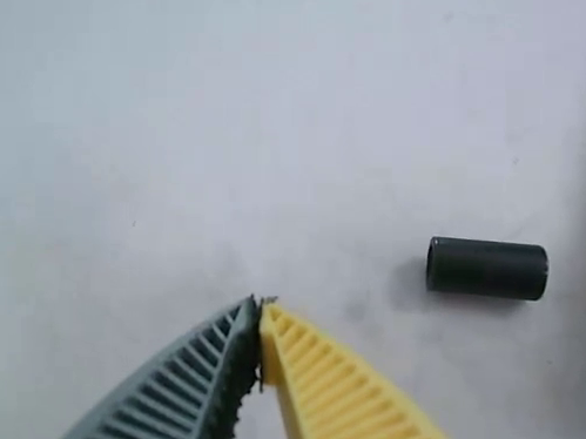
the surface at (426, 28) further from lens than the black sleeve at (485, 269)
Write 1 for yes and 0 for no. 1
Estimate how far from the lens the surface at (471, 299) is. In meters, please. 0.176 meters
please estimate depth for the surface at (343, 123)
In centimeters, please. 21.9 centimeters
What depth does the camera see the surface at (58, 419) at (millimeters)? 166 millimeters
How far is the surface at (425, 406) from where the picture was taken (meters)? 0.160 meters
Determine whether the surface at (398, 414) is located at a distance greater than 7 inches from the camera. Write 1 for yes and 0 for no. 0
